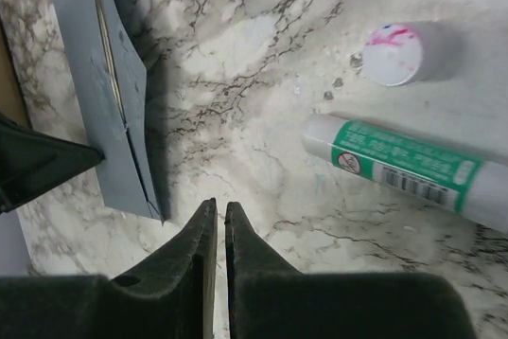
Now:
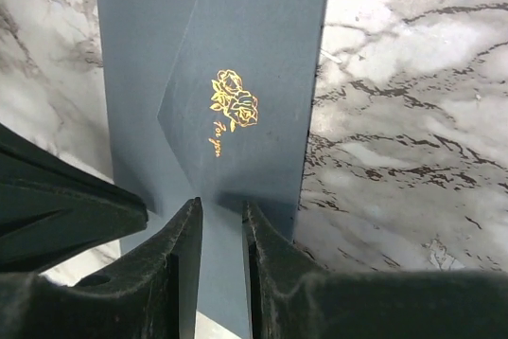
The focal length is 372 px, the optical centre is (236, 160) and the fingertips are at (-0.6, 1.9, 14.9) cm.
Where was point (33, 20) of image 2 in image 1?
[53, 90]
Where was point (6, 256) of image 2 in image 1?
[32, 185]
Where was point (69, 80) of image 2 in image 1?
[70, 112]
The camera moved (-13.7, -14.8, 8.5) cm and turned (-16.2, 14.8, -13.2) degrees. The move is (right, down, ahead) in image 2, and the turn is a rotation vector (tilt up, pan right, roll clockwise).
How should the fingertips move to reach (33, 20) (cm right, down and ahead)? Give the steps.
In image 1: (53, 90)
Lens distortion: small
Corrected for the turn = (53, 90) rotated by (16.2, -14.8, 13.2) degrees = (-80, -126)
Shift in y = -126 - 20 = -146 px
Pixels from centre = -126 - 160 = -286 px
Depth = (focal length * move down - pixels from centre * move ahead) / shift = (372 * (-14.8) - (-286) * 8.5) / (-146) = (-5505.6 - (-2431)) / (-146) = -3074.6 / (-146) = 21.1 cm
Right of the camera ~ -11.7 cm
Down from the camera ~ -8.1 cm
Offset = (right, down, depth) - fingertips = (-11.7, -8.1, 21.1) - (-0.6, 1.9, 14.9) = (-11.1, -10.0, 6.2) cm
Is that point where the fingertips would close? no
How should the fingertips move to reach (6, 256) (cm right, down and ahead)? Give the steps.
In image 1: (32, 185)
Lens distortion: small
Corrected for the turn = (32, 185) rotated by (16.2, -14.8, 13.2) degrees = (-118, -1)
Shift in y = -1 - 256 = -257 px
Pixels from centre = -1 - 160 = -161 px
Depth = (focal length * move down - pixels from centre * move ahead) / shift = (372 * (-14.8) - (-161) * 8.5) / (-257) = (-5505.6 - (-1368.5)) / (-257) = -4137.1 / (-257) = 16.1 cm
Right of the camera ~ -10.1 cm
Down from the camera ~ 4.2 cm
Offset = (right, down, depth) - fingertips = (-10.1, 4.2, 16.1) - (-0.6, 1.9, 14.9) = (-9.5, 2.3, 1.2) cm
Is that point where the fingertips would close? no
